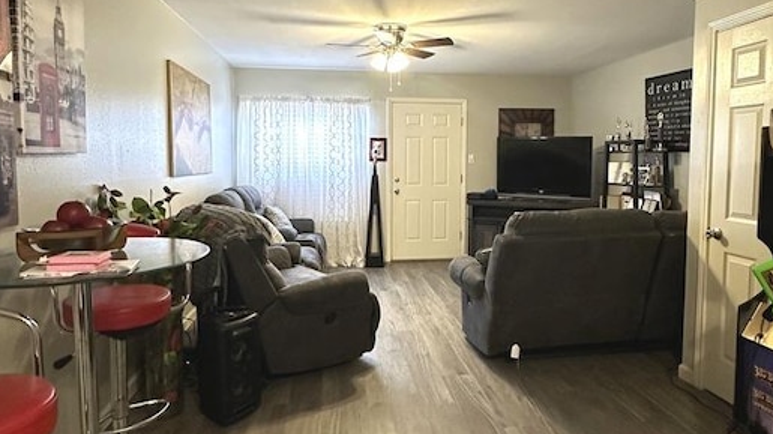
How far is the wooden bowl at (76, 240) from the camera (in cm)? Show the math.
Opposite edges: (14, 247), (125, 237)
Actual size ≈ 31.4 cm
Size in the image = √((125 − 14)² + (247 − 237)²) = 111 px
Focal length ≈ 490 px
Depth = focal length × actual size / size in the image = 490 × 31.4 / 111 = 138.6 cm
